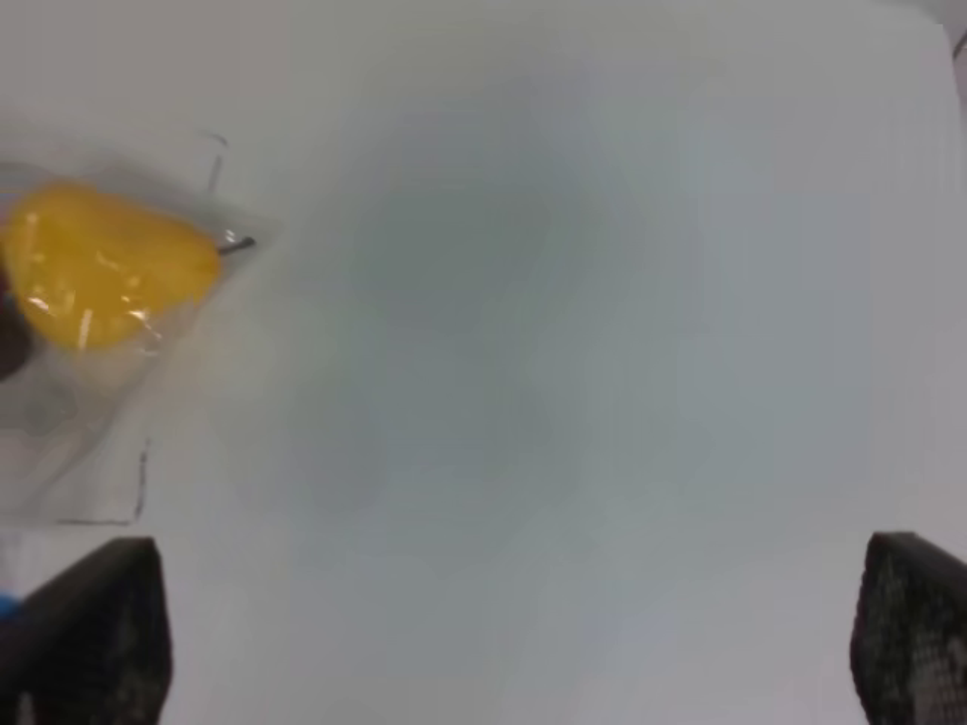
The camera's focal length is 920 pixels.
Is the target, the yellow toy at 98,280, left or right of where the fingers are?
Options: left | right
left
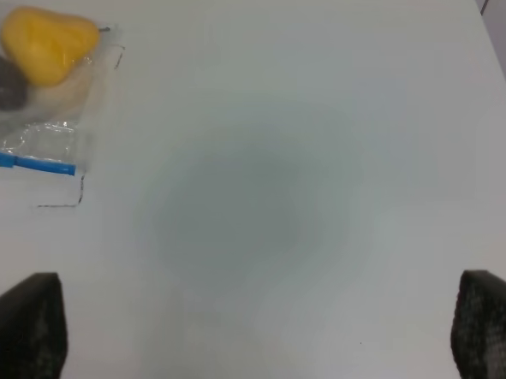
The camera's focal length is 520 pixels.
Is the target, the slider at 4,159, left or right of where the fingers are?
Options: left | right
left
